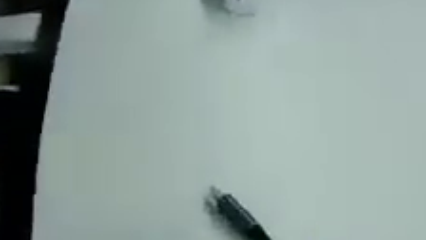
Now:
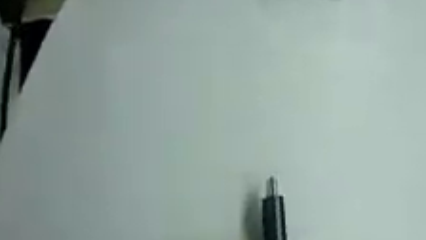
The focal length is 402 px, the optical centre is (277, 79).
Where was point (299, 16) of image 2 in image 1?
[241, 30]
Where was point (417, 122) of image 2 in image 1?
[350, 88]
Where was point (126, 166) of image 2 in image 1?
[147, 150]
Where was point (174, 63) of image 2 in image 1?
[159, 75]
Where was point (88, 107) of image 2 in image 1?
[102, 115]
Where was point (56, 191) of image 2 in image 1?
[95, 180]
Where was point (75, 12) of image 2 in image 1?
[67, 50]
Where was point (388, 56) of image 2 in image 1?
[316, 47]
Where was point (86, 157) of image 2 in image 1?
[113, 150]
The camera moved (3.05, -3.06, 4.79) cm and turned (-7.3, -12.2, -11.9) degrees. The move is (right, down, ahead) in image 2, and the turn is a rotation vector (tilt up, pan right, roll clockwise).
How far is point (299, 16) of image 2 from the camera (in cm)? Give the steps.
In image 1: (241, 30)
Lens distortion: small
Without the rotation = (241, 30) rotated by (7.3, 12.2, 11.9) degrees = (343, -21)
Parallax in x = 343 - 299 = 44 px
Pixels from centre = 343 - 277 = 66 px
Depth = (focal length * move right - pixels from centre * move ahead) / parallax = (402 * 3.05 - 66 * 4.79) / 44 = (1226.1 - 316.14) / 44 = 909.96 / 44 = 20.7 cm
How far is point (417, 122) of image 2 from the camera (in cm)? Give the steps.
In image 1: (350, 88)
Lens distortion: too large to triangulate
Depth ≈ 17.9 cm
